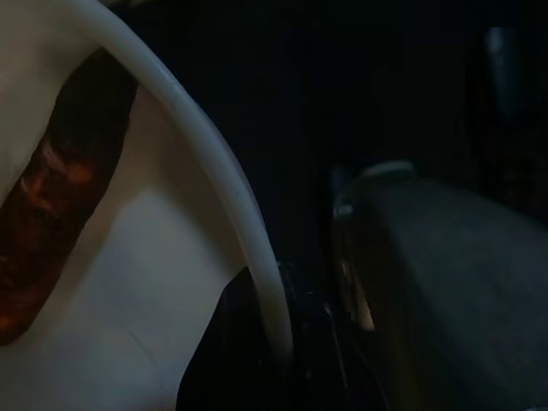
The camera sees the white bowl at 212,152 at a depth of 0.076 m.
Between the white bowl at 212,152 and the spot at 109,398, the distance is 0.104 m.
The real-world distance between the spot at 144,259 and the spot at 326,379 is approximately 0.078 m.
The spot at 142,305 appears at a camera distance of 0.136 m.
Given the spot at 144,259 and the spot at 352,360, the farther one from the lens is the spot at 144,259.
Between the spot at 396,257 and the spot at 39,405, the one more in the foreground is the spot at 39,405.
